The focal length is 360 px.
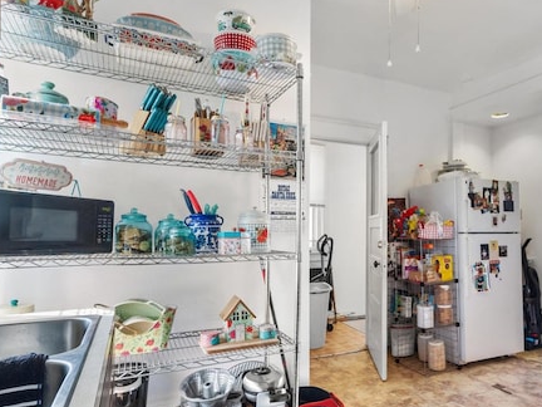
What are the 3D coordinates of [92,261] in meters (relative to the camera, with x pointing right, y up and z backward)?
(-0.78, -0.27, -1.71)

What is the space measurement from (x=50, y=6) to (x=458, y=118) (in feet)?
12.2

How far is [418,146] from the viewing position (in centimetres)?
373

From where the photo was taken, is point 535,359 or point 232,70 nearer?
point 232,70

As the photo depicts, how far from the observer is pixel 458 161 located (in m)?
3.47

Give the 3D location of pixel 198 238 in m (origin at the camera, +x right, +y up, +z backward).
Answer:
(-0.31, -0.16, -1.67)

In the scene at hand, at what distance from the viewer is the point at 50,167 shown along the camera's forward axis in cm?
155

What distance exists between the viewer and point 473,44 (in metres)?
2.87

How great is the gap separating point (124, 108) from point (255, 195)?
2.54 ft

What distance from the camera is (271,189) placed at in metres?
2.08

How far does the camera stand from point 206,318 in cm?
195

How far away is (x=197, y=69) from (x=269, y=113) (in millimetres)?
436

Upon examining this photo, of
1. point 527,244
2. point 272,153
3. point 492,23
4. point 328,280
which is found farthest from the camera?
point 328,280

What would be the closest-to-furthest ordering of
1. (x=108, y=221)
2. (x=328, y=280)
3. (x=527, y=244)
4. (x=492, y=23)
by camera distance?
1. (x=108, y=221)
2. (x=492, y=23)
3. (x=527, y=244)
4. (x=328, y=280)

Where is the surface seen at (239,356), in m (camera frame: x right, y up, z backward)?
(-0.15, -0.77, -1.80)

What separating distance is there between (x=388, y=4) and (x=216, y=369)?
8.31ft

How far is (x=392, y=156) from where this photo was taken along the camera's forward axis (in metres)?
3.63

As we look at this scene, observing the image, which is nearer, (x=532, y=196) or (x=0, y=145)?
(x=0, y=145)

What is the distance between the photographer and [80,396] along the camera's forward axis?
670 millimetres

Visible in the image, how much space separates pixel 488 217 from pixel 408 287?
99cm

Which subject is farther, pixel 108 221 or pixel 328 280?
pixel 328 280

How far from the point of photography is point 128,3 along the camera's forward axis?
1.96m

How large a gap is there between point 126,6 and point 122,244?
47.5 inches
